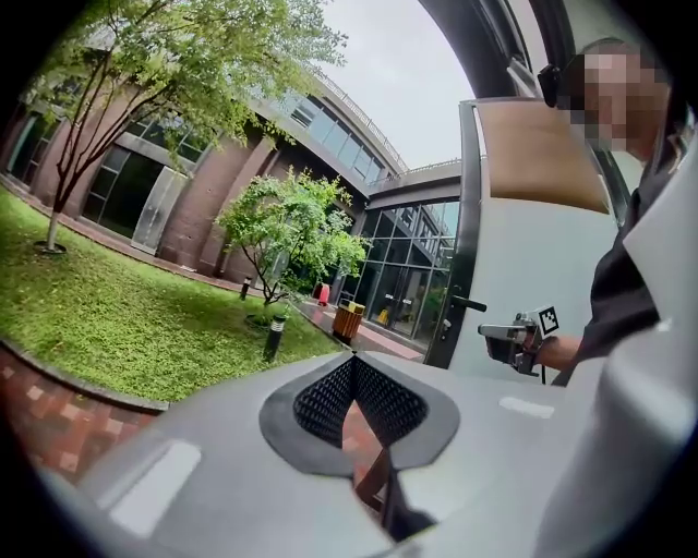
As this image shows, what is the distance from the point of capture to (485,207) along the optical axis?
0.53 metres

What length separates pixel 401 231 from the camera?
6.36 m

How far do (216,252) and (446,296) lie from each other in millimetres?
5958

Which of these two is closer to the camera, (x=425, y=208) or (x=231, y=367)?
(x=231, y=367)

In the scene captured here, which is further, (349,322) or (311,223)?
(349,322)

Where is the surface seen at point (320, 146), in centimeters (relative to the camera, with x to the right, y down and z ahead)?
(-122.6, -510.8, 544.1)

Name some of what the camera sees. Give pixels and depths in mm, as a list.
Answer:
- handle (469, 304): 475 mm

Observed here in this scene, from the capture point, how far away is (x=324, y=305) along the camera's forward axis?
21.364 feet

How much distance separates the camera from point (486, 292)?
47.4cm

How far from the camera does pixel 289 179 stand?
102.12 inches

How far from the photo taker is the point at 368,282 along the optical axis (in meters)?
6.80

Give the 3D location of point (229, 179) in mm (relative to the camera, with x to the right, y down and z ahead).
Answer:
(-3990, -3184, 4212)

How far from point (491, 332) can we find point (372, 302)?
6.24 meters

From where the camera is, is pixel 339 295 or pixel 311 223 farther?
pixel 339 295

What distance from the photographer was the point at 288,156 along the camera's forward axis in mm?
5300

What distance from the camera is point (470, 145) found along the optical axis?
1.990 ft

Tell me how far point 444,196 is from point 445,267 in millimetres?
2482

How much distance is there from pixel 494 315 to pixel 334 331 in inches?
131.68
